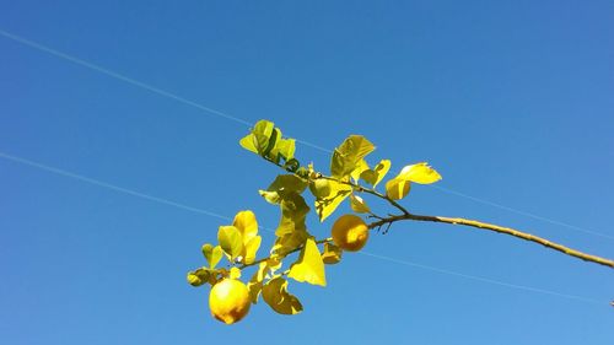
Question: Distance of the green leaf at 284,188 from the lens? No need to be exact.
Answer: The depth is 5ft.

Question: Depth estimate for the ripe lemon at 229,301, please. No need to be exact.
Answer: 5ft, roughly.

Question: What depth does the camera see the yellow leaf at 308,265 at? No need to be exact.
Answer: 4ft from the camera.

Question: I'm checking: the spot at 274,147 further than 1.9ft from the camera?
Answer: Yes.

